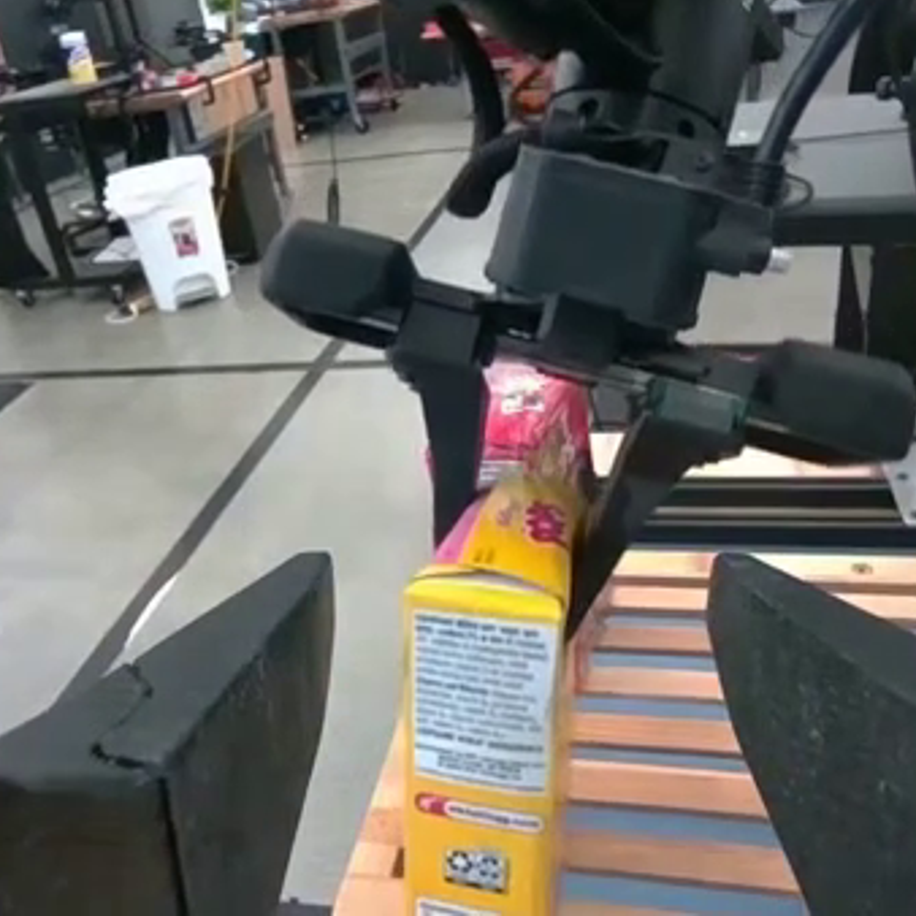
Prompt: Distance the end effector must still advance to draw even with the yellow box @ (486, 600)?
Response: 10.2 cm

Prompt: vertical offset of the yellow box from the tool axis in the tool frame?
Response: down 6.2 cm

